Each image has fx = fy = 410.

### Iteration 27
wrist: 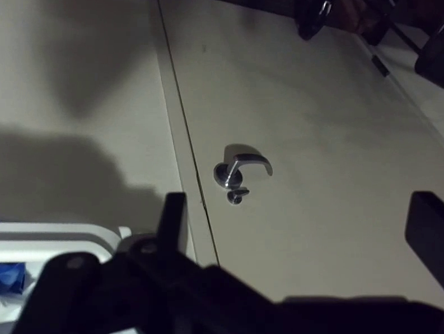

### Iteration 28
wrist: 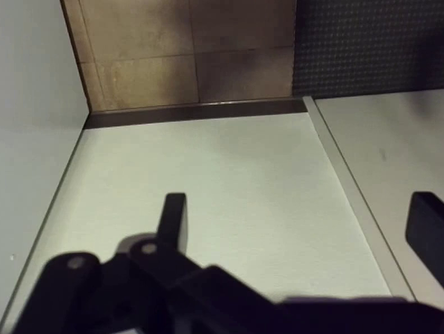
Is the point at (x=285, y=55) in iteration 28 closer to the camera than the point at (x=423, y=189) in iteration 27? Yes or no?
no
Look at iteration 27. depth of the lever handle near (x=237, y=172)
96.4 centimeters
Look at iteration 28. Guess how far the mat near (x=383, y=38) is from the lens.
142.8 centimeters
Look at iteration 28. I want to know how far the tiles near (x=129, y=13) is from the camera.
131.9 centimeters
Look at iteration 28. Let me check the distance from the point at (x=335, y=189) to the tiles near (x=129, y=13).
84.0 centimeters
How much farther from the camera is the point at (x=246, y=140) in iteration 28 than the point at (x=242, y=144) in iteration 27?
27.1 centimeters
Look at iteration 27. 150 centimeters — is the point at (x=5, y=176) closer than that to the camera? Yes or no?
yes
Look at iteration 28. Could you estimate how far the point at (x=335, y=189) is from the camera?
113.6 centimeters
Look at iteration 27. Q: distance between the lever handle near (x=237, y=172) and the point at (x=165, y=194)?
18.8 centimeters
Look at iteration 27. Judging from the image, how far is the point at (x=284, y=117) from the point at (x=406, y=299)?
58.6 centimeters
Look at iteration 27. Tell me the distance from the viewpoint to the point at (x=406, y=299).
90.9 centimeters
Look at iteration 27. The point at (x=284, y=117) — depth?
122.5 centimeters
